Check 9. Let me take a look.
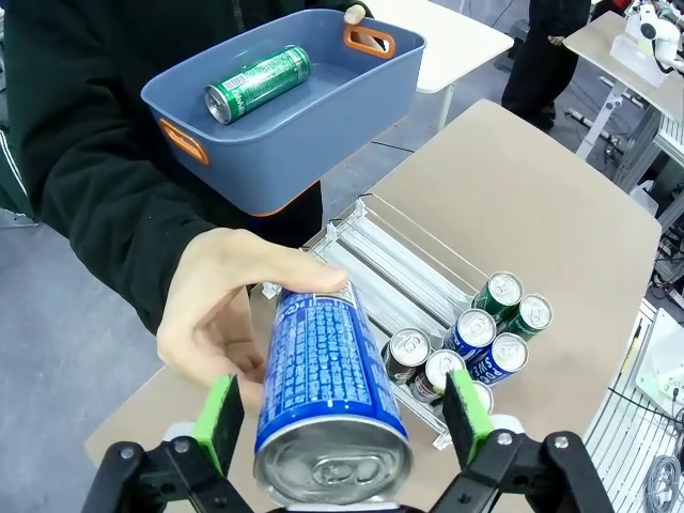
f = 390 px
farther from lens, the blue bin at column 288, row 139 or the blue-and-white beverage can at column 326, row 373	the blue bin
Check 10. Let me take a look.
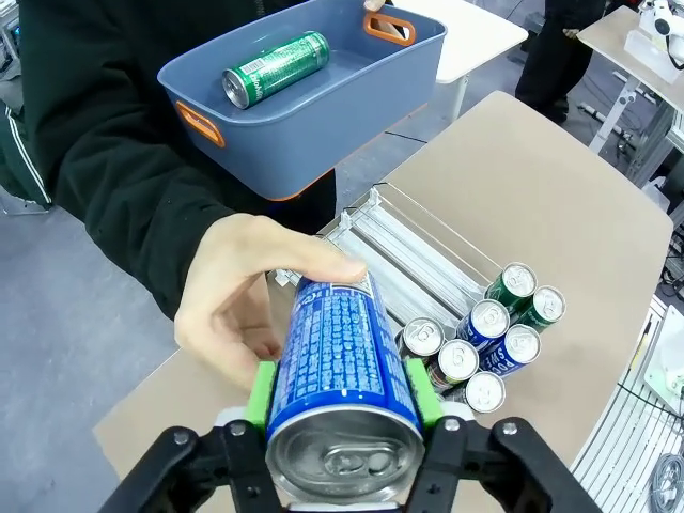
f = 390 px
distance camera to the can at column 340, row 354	12.3 cm
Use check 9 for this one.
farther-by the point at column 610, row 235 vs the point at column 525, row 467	63.1 cm
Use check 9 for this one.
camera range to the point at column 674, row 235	150.7 cm
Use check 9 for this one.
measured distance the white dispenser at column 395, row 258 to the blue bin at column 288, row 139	38.8 cm
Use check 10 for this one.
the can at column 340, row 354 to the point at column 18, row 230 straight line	250.5 cm
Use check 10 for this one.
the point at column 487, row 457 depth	9.4 cm
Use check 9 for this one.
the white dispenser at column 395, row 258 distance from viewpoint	66.2 cm
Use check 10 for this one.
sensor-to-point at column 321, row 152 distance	35.8 cm
